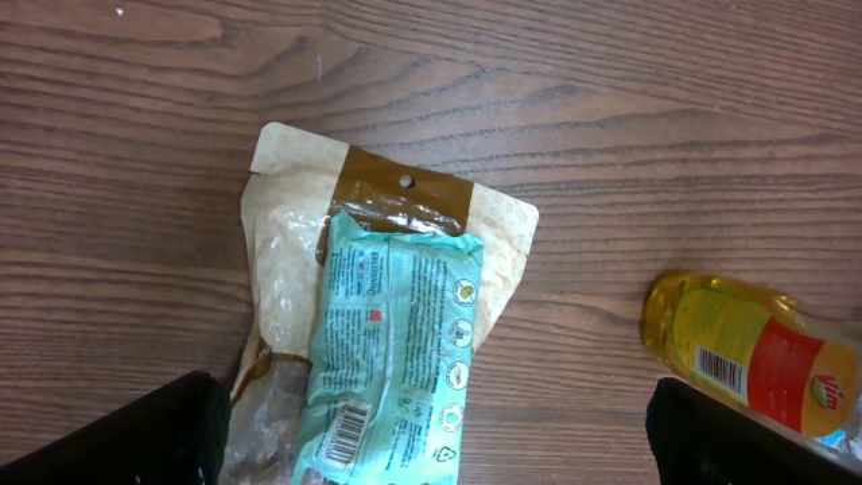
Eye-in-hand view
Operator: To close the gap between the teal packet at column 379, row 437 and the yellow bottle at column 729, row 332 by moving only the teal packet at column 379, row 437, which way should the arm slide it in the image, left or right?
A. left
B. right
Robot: B.
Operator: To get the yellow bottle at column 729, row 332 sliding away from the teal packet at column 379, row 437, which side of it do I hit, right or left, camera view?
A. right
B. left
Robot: B.
